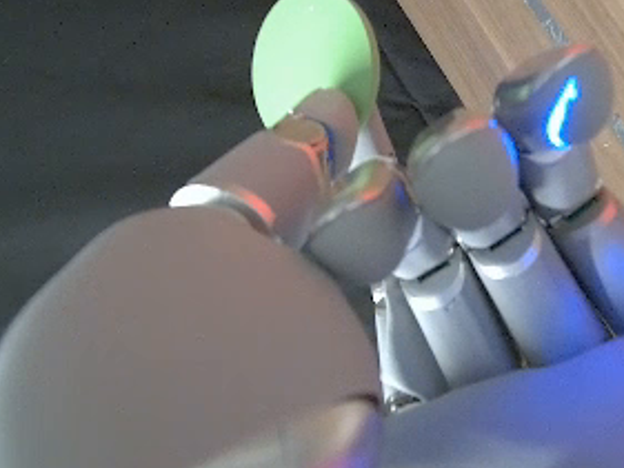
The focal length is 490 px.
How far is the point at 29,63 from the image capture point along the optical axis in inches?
30.25

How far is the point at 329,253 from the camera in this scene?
0.080 m

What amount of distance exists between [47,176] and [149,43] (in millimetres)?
209

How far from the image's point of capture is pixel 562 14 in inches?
12.93

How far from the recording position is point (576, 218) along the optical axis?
87mm

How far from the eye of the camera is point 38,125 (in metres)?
0.757

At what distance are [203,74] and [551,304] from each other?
68.8cm

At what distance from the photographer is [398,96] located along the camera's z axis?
25.82 inches

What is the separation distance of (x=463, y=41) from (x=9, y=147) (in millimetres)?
605

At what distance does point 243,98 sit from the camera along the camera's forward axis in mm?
701

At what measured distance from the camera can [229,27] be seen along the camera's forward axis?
0.715 m

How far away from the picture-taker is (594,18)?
298mm

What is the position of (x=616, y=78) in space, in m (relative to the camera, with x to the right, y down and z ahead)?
(0.207, -0.099, 0.304)

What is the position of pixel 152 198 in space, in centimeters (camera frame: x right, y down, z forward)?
(-19.8, -4.2, 71.4)

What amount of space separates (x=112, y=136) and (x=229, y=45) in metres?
0.190

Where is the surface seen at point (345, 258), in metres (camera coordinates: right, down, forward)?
(0.006, 0.004, 0.079)
